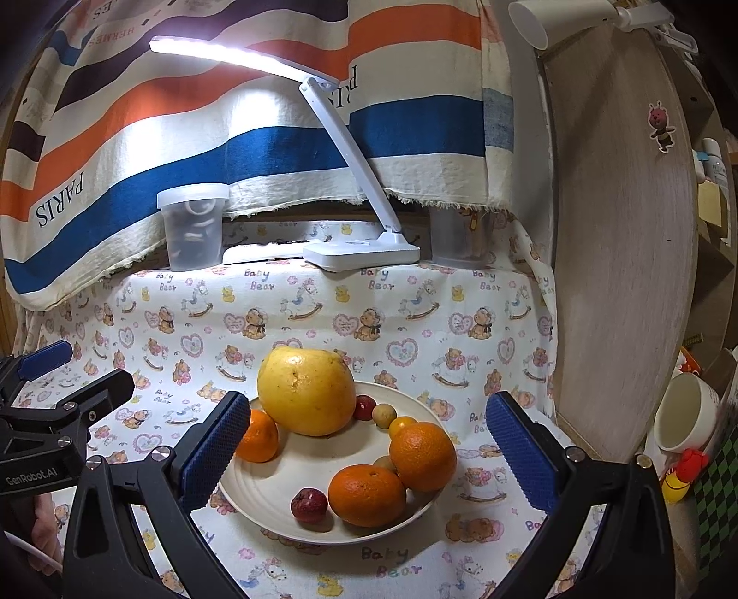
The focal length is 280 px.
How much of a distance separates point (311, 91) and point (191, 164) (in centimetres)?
22.2

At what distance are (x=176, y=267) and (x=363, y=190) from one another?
260 millimetres

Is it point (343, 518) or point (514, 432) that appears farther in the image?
point (343, 518)

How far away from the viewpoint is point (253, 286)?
300mm

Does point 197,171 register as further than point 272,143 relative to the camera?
Yes

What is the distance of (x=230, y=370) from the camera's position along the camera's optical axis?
31.7 cm

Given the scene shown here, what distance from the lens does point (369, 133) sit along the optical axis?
27.0cm

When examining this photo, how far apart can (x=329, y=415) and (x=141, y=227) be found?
34.3 cm

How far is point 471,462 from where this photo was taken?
0.749 ft

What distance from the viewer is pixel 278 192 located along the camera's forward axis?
0.324 m

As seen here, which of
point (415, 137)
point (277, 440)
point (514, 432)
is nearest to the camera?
point (514, 432)

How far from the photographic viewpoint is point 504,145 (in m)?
0.207

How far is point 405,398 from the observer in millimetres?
276

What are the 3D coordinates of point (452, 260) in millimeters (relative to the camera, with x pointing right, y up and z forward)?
(102, 63, 335)

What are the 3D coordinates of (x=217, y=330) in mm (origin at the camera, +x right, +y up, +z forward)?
(-185, -23, 309)

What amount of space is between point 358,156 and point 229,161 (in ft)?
0.579

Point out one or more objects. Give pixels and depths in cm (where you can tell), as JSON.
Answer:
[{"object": "big yellow pomelo", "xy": [307, 392], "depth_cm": 21.1}, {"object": "cream plate", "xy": [277, 500], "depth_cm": 16.8}, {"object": "white cup", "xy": [683, 415]}, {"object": "wooden panel", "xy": [618, 277]}]

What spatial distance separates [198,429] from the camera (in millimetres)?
75
